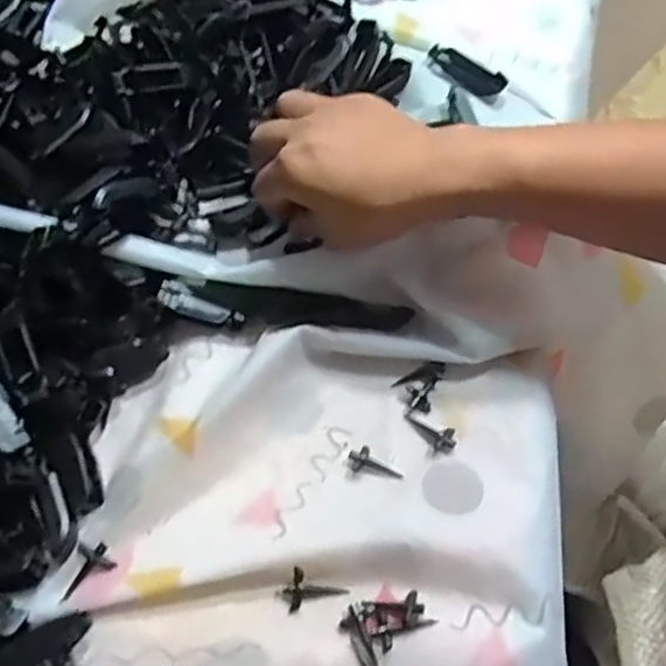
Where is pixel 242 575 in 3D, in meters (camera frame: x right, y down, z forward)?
(-0.044, 0.121, 0.359)

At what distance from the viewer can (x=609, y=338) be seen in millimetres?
404

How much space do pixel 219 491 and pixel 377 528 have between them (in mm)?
89

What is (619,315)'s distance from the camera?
396mm

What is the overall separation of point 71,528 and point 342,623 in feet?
0.482

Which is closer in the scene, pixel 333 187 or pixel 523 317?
pixel 333 187

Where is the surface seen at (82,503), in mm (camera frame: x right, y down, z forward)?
(-130, 89, 388)

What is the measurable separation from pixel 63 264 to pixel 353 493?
203 millimetres

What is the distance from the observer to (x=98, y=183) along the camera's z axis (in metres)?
0.434

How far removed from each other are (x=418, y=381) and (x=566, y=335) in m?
0.094

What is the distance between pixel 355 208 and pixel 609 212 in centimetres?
12.6

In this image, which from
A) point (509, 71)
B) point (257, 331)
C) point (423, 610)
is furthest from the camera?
point (509, 71)

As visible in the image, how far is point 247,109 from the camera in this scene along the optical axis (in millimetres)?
491

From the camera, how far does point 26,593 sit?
36.7 centimetres

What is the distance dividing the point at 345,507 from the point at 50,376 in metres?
0.175

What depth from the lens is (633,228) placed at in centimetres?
33.8

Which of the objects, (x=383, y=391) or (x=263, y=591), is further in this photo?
(x=383, y=391)

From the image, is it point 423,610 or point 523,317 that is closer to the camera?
point 423,610

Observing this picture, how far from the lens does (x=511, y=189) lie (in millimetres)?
332

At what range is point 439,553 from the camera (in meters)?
0.352

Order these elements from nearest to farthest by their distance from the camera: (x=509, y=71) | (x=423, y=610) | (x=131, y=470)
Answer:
(x=423, y=610), (x=131, y=470), (x=509, y=71)

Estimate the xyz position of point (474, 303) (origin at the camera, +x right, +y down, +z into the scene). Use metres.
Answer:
(0.083, -0.017, 0.407)

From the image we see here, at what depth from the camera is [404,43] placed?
1.602 feet
